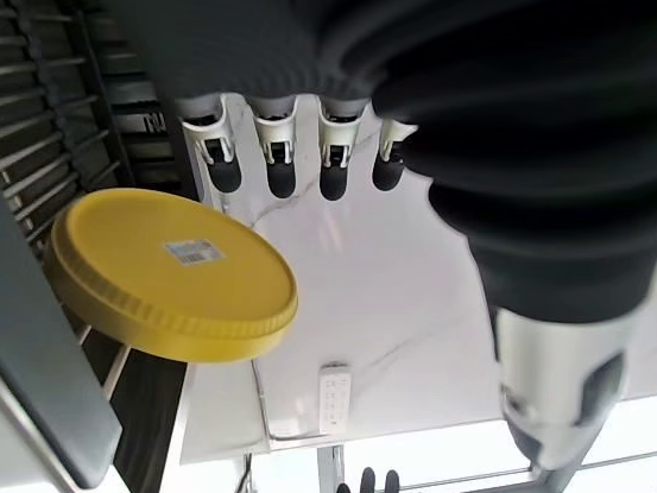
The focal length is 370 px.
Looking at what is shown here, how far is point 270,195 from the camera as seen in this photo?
628 millimetres

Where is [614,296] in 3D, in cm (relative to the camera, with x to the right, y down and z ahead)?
(4.8, 0.8, 6.1)

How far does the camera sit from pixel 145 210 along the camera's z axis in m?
0.31

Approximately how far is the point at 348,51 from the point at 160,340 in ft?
0.62

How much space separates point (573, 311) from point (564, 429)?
0.120ft

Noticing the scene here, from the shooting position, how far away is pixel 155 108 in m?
0.40

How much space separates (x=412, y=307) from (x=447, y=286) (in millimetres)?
85

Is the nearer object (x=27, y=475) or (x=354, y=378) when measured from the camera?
(x=27, y=475)

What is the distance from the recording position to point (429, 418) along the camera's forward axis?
3.404 ft

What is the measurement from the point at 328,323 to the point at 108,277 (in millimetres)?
616

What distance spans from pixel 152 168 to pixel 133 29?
0.38m

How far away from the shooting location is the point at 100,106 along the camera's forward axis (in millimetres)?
351

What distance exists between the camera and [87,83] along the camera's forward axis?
0.34 m

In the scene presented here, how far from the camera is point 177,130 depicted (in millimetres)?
414

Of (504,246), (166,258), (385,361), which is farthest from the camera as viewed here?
(385,361)

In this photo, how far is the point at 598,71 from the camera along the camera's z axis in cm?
4.4

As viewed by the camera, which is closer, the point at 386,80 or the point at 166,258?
the point at 386,80

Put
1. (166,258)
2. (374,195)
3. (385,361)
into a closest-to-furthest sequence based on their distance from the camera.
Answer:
(166,258), (374,195), (385,361)

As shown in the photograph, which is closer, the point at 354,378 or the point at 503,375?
the point at 503,375

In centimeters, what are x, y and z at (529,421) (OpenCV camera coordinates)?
(4.7, 4.1, 8.5)

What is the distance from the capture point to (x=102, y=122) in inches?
14.13

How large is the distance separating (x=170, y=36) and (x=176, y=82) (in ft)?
0.04

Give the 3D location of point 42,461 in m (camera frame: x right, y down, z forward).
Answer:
(-0.084, 0.063, 0.107)
